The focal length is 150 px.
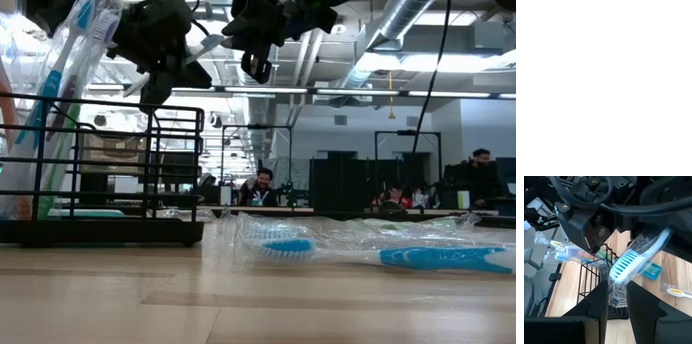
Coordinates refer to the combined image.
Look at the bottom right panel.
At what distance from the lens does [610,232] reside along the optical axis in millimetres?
165

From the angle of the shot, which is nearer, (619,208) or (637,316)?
(637,316)

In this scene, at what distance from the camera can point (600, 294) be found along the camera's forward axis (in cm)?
7.9

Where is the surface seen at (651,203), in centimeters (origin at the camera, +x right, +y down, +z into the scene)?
(3.1, -4.0, 10.9)

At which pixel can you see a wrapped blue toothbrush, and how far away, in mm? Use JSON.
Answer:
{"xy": [633, 257], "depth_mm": 109}

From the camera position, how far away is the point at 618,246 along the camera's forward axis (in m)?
0.467

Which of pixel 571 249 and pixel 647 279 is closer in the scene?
pixel 571 249

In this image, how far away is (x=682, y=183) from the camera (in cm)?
11.1

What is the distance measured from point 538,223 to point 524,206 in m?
0.101

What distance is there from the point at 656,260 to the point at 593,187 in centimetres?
29.5

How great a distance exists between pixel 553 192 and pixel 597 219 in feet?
1.561

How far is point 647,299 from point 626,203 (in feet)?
0.309

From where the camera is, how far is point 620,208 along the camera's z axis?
0.109m

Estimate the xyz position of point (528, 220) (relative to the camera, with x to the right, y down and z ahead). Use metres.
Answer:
(-0.386, -0.190, 0.719)

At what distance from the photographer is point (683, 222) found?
109 millimetres

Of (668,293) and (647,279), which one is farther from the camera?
(647,279)

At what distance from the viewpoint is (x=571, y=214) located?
0.409ft

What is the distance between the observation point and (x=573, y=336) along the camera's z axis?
0.034m
